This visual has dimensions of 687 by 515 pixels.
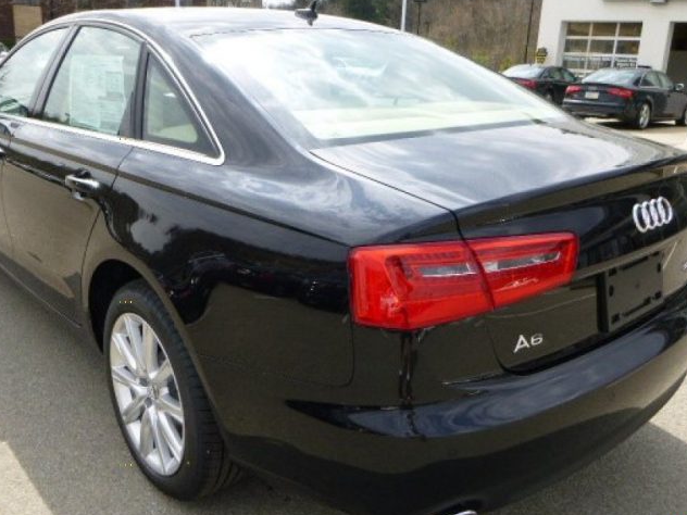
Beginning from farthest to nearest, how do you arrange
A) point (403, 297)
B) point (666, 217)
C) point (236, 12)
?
point (236, 12), point (666, 217), point (403, 297)

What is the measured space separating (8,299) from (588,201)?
3593 millimetres

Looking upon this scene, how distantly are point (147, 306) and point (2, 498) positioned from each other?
35.1 inches

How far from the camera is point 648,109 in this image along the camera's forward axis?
17046 millimetres

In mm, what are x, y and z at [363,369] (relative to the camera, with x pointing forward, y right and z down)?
(1740, 48, 269)

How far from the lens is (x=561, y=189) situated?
1.88 m

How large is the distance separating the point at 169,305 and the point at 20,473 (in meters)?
1.03

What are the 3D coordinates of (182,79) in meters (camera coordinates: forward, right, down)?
(2.41, -0.54, -0.59)

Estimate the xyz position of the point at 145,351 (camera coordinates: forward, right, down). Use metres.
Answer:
(2.44, -0.67, 0.32)

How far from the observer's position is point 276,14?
10.2 ft

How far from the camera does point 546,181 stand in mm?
1912

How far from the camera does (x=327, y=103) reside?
241 cm

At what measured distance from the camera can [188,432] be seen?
225 centimetres

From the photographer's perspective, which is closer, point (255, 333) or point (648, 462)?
point (255, 333)

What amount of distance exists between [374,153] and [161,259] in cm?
72

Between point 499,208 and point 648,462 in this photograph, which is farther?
point 648,462

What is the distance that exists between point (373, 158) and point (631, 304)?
0.85 meters

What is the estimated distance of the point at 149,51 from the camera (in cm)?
261

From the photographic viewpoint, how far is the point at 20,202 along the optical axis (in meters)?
3.27

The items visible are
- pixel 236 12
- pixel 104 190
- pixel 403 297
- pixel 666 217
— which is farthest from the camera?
pixel 236 12

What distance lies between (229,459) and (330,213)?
90 cm

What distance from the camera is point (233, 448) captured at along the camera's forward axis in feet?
6.91

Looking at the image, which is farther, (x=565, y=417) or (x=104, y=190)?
(x=104, y=190)
